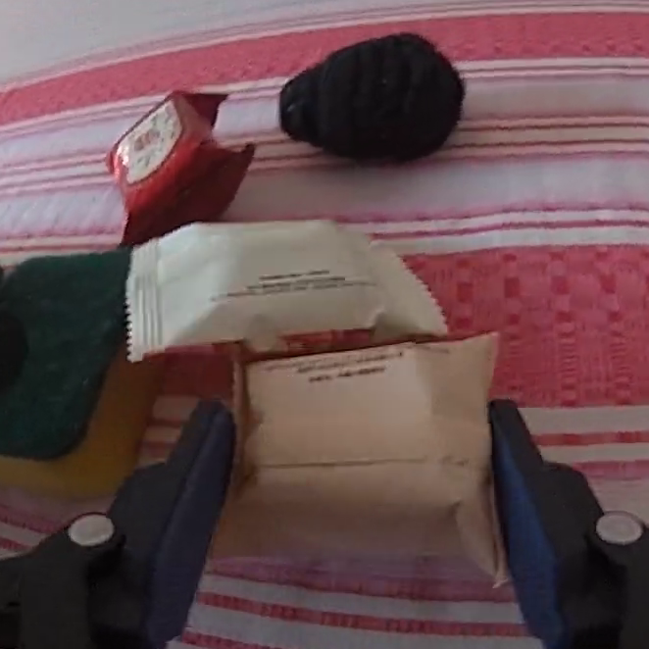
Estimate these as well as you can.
**If a person looks straight into the lens, is the black pompom on their left side relative to the packet seen at x=257, y=284?
[A] yes
[B] no**
[A] yes

**Which statement about distance from the camera is true: the packet seen at x=257, y=284 is nearer or the black pompom is nearer?
[A] the black pompom is nearer
[B] the packet is nearer**
[B] the packet is nearer

**Which piece, left or right, would the black pompom land in if the picture were sliced top to bottom at a point between the black pompom and the packet seen at x=257, y=284?
[A] left
[B] right**
[B] right

**A laser rangefinder at the camera fires one pulse that strikes both the packet seen at x=257, y=284 and the black pompom. Does the reflection off the packet seen at x=257, y=284 come back later?
[A] yes
[B] no**
[B] no

**If y grows downward from the top of the photo, does the packet seen at x=257, y=284 have a bigger y than the black pompom?
[A] yes
[B] no**
[A] yes

